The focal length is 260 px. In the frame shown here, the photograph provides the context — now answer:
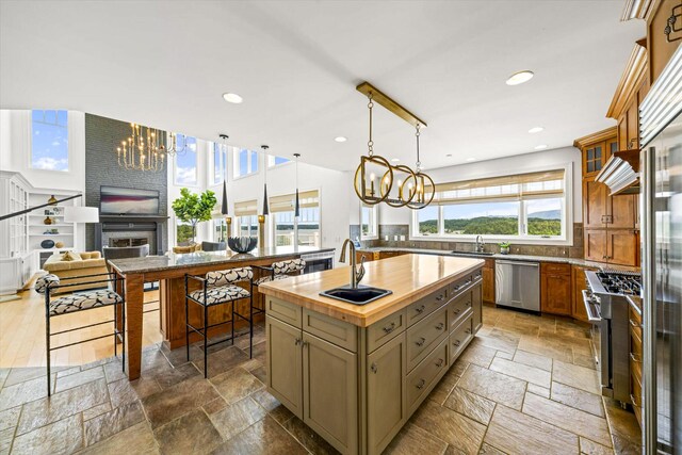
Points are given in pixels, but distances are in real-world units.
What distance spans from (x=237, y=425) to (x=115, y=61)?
8.67ft

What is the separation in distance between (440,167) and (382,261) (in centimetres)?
319

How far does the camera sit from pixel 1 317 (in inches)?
145

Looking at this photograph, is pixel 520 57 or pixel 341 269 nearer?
pixel 520 57

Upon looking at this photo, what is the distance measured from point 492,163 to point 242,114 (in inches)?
169

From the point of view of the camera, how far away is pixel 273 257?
3443mm

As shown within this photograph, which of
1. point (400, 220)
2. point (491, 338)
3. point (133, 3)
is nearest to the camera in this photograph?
point (133, 3)

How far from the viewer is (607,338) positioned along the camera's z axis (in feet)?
6.63

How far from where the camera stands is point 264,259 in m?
3.37

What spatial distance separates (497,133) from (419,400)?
3226 mm

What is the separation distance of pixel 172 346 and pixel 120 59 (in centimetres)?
267

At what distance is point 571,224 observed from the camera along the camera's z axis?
4043mm

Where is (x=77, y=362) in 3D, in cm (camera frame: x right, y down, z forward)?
(-253, 130, 252)

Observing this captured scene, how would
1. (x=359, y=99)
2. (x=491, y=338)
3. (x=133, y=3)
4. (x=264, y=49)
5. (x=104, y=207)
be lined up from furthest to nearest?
(x=104, y=207)
(x=491, y=338)
(x=359, y=99)
(x=264, y=49)
(x=133, y=3)

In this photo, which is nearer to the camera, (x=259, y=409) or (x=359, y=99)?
(x=259, y=409)

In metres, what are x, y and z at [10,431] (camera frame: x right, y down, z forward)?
(-2.14, 1.32, 1.70)

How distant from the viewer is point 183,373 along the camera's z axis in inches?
93.4

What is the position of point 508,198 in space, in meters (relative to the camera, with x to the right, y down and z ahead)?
(2.97, -0.51, 4.64)

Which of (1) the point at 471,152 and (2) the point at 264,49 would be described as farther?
(1) the point at 471,152

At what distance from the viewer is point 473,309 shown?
2.98 meters

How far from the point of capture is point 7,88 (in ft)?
7.09

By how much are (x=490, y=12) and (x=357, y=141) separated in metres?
2.33

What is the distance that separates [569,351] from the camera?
2803mm
